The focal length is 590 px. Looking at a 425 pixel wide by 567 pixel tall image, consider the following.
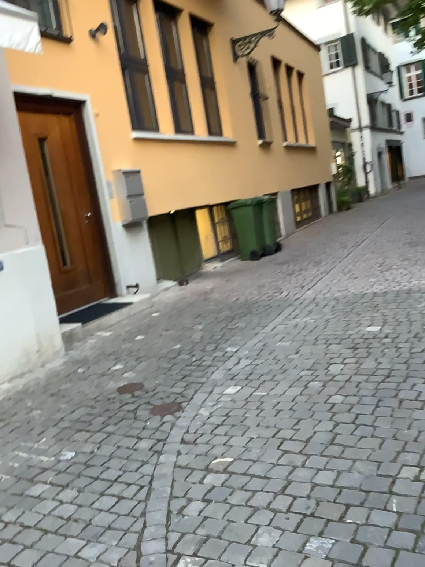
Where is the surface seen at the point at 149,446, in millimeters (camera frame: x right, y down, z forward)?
(-337, 873, 3212)

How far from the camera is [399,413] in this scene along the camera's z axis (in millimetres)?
3039

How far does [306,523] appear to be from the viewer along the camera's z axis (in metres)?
2.30

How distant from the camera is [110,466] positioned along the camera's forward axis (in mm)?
3058

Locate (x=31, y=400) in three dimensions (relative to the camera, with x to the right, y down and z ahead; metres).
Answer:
(-1.25, 0.81, 4.15)

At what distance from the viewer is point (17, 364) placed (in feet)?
15.7

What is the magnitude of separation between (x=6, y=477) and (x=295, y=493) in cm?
152

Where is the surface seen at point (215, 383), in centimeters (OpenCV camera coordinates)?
(2, 67, 401)

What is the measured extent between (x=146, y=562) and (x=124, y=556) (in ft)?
0.35

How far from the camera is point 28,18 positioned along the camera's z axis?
13.4 ft

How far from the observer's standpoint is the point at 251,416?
3.37m

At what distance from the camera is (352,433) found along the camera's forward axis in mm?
2929

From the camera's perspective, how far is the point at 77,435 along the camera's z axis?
11.4 feet

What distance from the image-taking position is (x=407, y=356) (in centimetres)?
385
